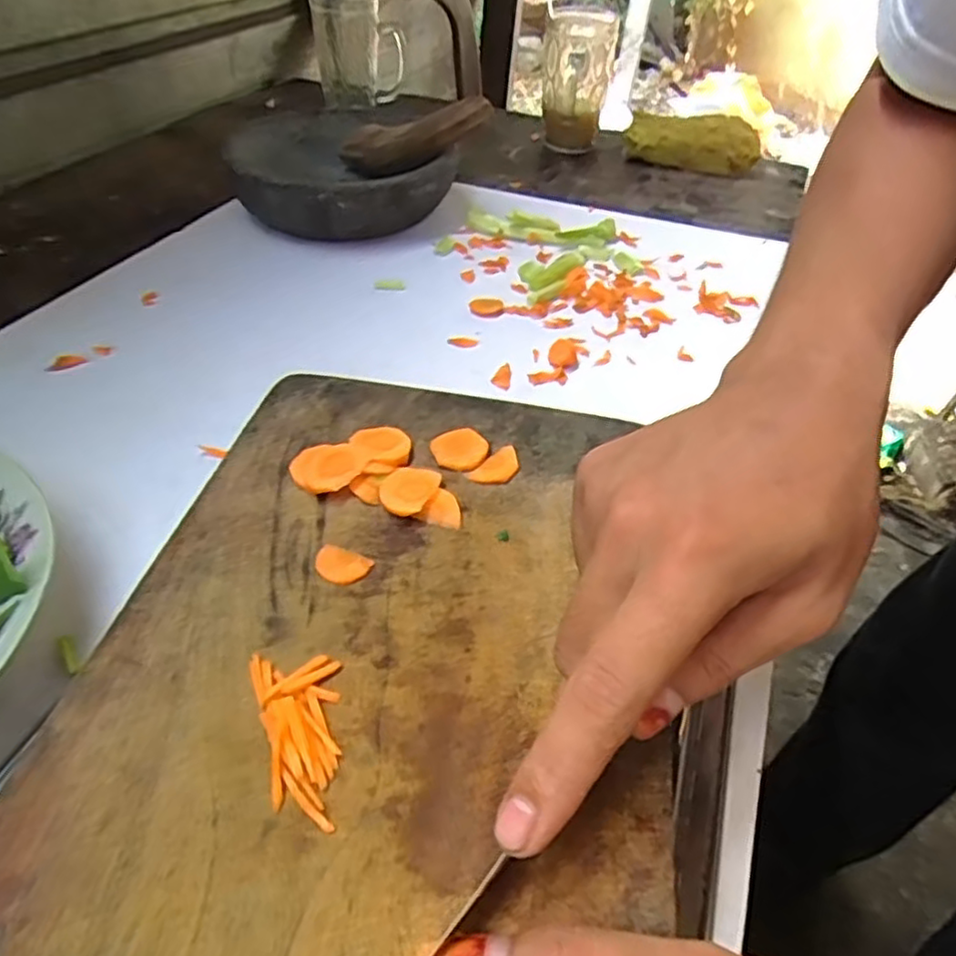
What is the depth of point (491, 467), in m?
0.30
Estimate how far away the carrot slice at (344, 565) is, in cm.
25.6
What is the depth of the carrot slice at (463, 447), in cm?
30.5
